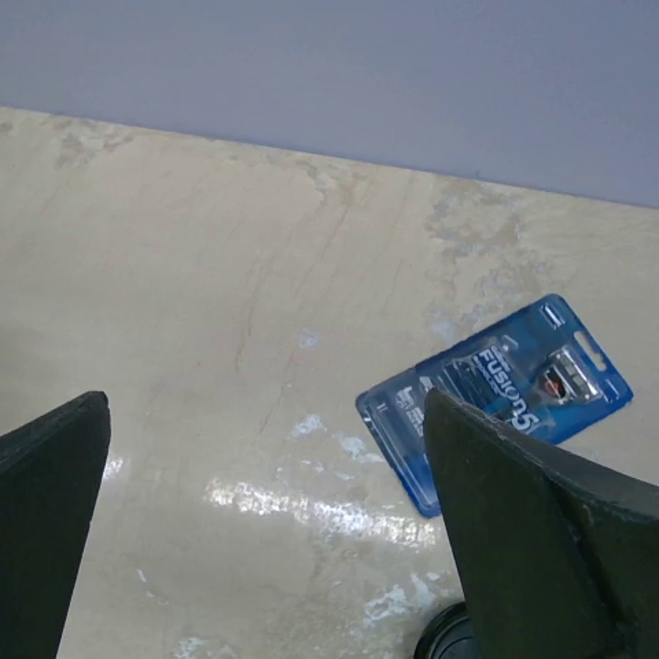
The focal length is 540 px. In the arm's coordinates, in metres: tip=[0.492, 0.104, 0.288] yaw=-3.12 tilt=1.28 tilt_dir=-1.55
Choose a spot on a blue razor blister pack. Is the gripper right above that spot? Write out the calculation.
Blue razor blister pack: at (536, 371)
Spot straight below the gripper: (274, 505)
Gap right in the image ≈ 0.206 m
Gap up in the image ≈ 0.099 m
Image right, in the arm's axes = (cos(yaw), sin(yaw)) = (cos(-3.12), sin(-3.12)) = (-1.000, -0.022)
Image up, in the arm's axes = (-sin(yaw), cos(yaw)) = (0.022, -1.000)
Move = gap right × image right + gap up × image up = 0.206 × (-1.000, -0.022) + 0.099 × (0.022, -1.000) = (-0.204, -0.104) m
New position = tip + move = (0.492, 0.104) + (-0.204, -0.104) = (0.288, 0.000) m
Distance to move = √((-0.204)² + (-0.104)²) = 0.229 m
Lined up (within 0.02 m)? 0.229 ≥ 0.02, so no
